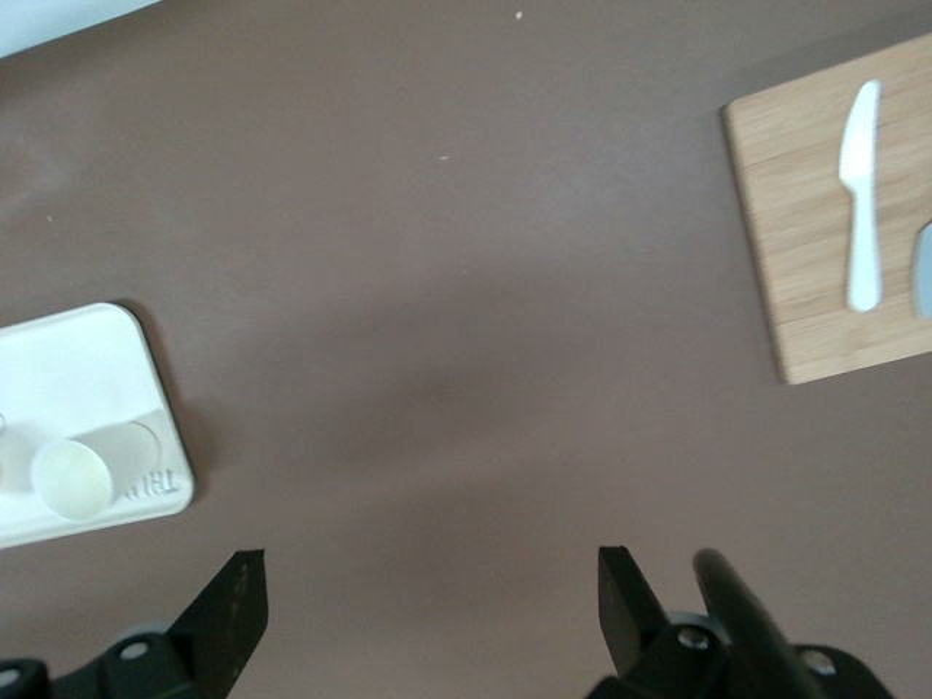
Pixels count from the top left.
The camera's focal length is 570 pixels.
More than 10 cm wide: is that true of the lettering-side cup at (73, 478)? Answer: No
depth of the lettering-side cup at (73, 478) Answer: 49.3 cm
